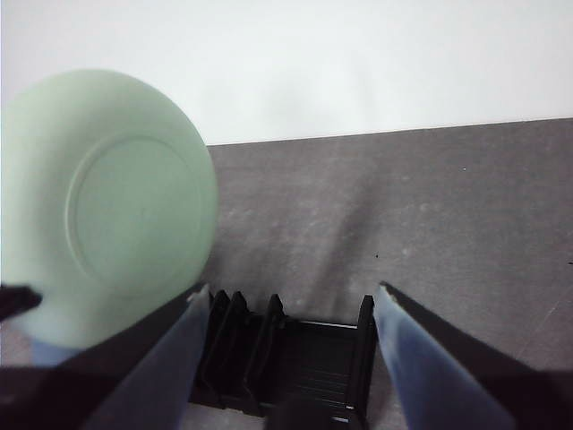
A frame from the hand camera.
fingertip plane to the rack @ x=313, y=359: 26.2 centimetres
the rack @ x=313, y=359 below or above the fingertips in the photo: below
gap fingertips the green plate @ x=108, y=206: 16.9 centimetres
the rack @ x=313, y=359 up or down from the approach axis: down
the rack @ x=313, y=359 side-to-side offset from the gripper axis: right: 2.4 centimetres
